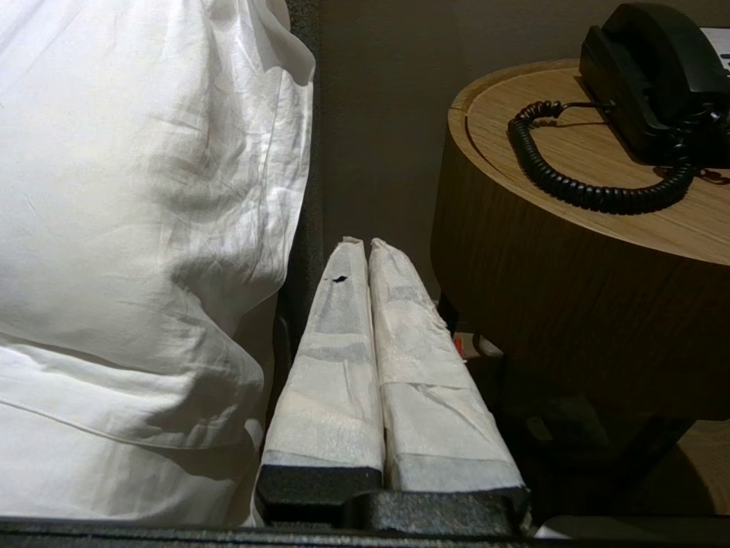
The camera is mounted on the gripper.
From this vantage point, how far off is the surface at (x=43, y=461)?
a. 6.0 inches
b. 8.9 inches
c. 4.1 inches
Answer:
b
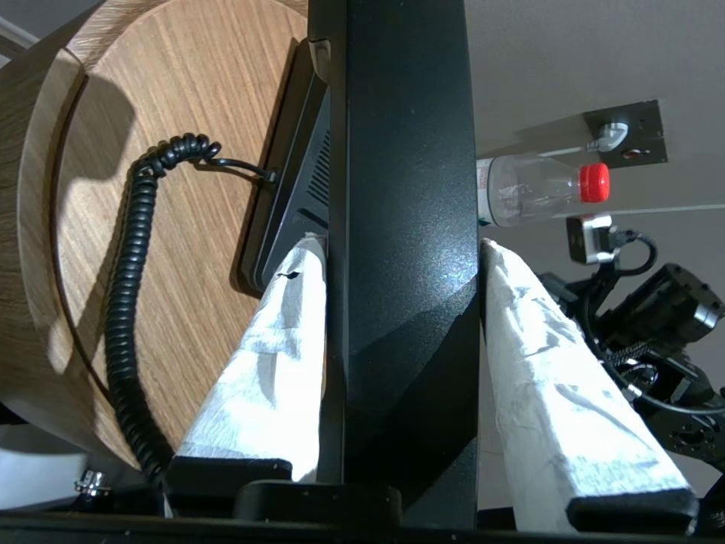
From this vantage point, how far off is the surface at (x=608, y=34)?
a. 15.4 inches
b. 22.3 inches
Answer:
b
